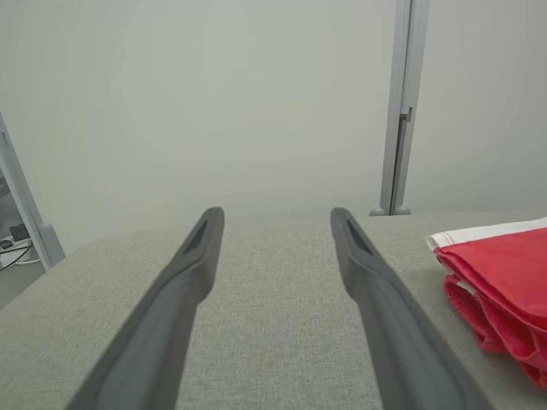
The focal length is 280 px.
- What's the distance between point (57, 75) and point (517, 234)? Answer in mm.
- 920 mm
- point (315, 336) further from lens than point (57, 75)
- no
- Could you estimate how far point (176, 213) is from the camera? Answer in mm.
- 808 mm
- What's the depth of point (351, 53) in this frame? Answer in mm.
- 606 mm
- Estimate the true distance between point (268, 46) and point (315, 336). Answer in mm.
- 595 mm
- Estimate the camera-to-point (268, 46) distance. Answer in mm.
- 611 mm
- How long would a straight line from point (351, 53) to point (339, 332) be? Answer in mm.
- 588 mm
